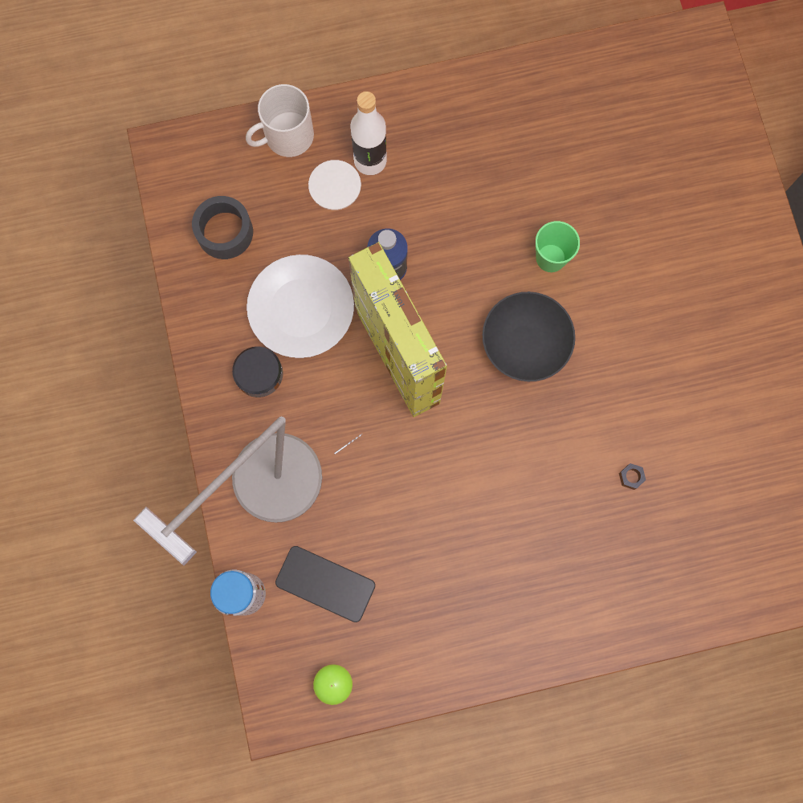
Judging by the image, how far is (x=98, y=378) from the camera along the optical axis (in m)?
2.662

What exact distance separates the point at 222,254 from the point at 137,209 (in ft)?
3.179

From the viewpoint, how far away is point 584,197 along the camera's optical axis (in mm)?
1931

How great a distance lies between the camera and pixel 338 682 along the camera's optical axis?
5.602ft

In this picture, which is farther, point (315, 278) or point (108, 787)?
point (108, 787)

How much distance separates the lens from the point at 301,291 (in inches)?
74.45

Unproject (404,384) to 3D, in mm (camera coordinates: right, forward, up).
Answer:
(5, 1726, 28)

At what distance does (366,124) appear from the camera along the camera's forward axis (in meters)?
1.769

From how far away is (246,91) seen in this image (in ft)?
9.235

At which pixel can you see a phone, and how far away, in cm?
(325, 584), 178.6 cm

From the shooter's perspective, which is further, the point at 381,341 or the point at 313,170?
the point at 313,170

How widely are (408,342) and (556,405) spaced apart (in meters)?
0.395

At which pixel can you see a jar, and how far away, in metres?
(238, 593), 1.644 metres

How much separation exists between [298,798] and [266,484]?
3.350ft

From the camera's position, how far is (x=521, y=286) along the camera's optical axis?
6.226 feet

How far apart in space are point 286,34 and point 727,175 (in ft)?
4.607

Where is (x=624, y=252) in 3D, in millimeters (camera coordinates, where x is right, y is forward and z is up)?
(401, 1910, 268)

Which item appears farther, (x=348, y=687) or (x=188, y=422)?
(x=188, y=422)

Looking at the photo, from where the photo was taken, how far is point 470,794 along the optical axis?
8.098 feet
